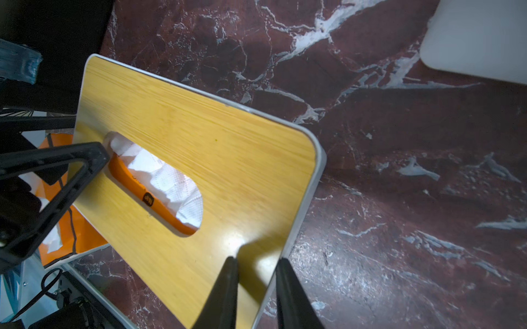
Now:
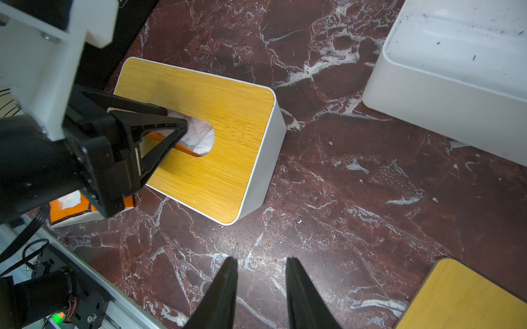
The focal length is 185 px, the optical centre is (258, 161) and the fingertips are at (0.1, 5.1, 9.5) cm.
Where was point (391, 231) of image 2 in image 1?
[489, 273]
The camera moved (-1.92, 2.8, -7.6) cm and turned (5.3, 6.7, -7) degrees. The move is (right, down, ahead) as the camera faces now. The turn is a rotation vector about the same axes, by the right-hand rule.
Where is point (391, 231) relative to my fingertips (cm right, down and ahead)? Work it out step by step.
In image 1: (489, 273)
Lens distortion: small
Without the rotation = (489, 273) rotated by (-5.3, -6.7, 7) degrees = (438, 307)
Parallax in y = 307 - 231 = 76 px
Pixels from centre = 307 - 161 = 146 px
Depth = (focal length * move down - pixels from centre * move ahead) / parallax = (185 * 2.8 - 146 * (-7.6)) / 76 = (518 - (-1109.6)) / 76 = 1627.6 / 76 = 21.4 cm
Right of the camera ~ 15.3 cm
Down from the camera ~ 7.5 cm
From the fingertips = (right, down, depth) - fingertips = (15.3, 7.5, 21.4) - (0.1, 5.1, 9.5) = (15.2, 2.4, 11.9) cm
If I closed now, would that point be between the fingertips? no
